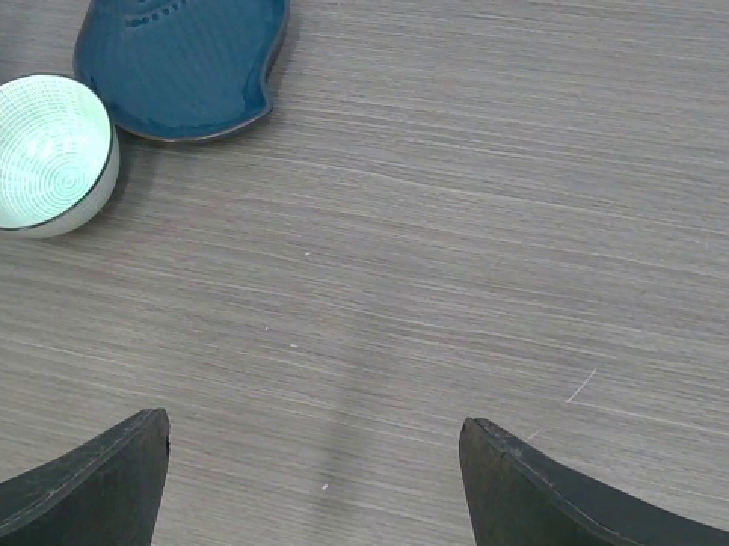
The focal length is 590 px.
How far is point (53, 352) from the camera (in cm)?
39.7
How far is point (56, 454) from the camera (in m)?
0.380
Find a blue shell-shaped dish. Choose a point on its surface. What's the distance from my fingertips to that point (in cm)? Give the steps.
Where the fingertips would meet: pixel (311, 432), depth ≈ 14.9 cm
Blue shell-shaped dish: pixel (177, 68), depth ≈ 42.1 cm
Ahead = object depth - fingertip depth = 42.1 - 14.9 = 27.2 cm
Right of the fingertips ≈ -10.1 cm
Down from the fingertips ≈ -22.8 cm
Total distance = sqrt(ahead^2 + right^2 + down^2) = sqrt(27.2^2 + (-10.1)^2 + (-22.8)^2) = 36.9 cm
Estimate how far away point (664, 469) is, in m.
0.338
